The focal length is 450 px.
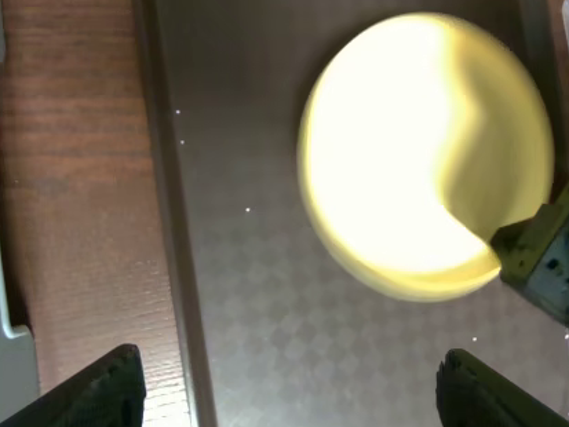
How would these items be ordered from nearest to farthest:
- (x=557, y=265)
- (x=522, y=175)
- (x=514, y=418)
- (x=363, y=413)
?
(x=514, y=418) < (x=557, y=265) < (x=363, y=413) < (x=522, y=175)

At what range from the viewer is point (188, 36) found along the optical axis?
28.0cm

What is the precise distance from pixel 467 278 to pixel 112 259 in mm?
234

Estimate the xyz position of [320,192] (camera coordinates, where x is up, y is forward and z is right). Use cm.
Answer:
(1.4, 29.3, 2.3)

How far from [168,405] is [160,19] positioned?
23.6 cm

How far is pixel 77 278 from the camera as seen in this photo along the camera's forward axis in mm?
262

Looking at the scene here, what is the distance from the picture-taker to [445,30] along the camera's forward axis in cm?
31.5

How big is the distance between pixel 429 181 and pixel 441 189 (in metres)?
0.01

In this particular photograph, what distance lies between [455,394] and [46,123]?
0.857 feet

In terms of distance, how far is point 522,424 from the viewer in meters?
0.06

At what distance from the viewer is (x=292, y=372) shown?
0.29 metres

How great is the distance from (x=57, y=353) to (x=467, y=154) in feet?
0.97

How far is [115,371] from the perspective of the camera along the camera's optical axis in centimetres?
8.2

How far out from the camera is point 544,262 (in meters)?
0.21

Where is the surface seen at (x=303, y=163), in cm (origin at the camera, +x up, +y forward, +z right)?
(3.3, 29.4, 1.3)

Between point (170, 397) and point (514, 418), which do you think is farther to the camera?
point (170, 397)

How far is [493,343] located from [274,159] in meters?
0.21

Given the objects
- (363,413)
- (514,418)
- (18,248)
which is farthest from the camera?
(363,413)

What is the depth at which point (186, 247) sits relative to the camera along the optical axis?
0.28 meters

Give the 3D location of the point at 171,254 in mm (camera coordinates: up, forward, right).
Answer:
(-25, 274, -69)

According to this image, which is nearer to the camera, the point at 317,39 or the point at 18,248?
the point at 18,248

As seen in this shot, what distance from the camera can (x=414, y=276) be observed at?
1.001 ft

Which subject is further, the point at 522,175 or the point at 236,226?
the point at 522,175
